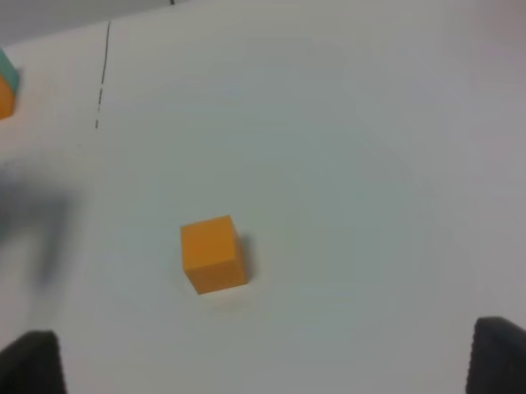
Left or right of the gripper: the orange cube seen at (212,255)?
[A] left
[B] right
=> A
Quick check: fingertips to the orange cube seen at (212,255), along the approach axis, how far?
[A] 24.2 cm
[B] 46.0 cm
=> A
